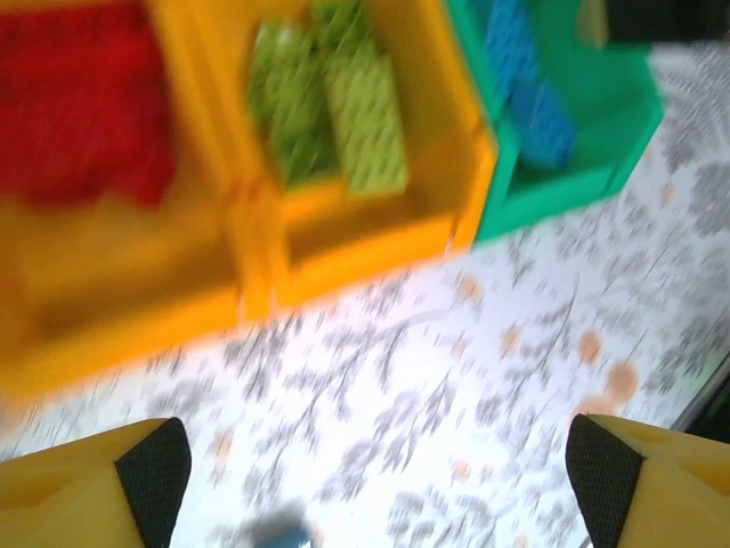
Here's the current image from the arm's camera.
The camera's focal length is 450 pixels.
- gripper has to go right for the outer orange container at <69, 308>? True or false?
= false
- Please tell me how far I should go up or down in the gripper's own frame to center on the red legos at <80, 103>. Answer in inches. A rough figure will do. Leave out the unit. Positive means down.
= -2
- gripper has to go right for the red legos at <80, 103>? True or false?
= false
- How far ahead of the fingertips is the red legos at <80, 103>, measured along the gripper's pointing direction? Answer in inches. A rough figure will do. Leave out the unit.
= 6
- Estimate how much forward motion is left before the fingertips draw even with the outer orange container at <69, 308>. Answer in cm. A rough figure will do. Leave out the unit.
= 12
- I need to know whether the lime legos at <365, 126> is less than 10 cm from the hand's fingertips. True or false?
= false
